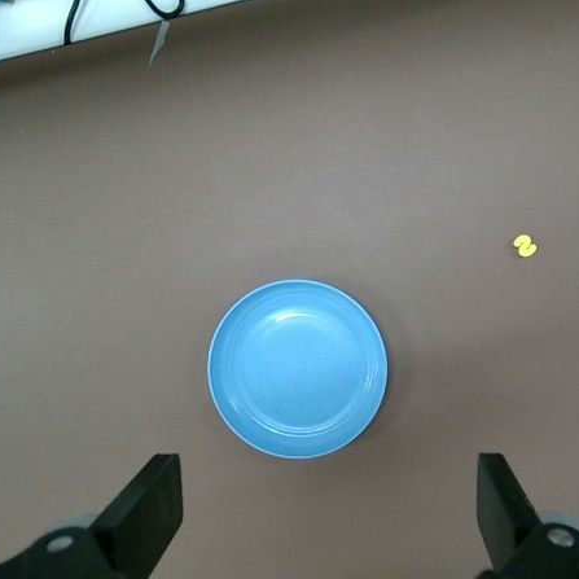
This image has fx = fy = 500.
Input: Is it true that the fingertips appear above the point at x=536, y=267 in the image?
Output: no
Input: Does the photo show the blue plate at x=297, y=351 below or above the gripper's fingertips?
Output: above
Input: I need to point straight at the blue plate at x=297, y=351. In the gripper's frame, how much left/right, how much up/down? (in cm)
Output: left by 6.4 cm; down by 6.1 cm
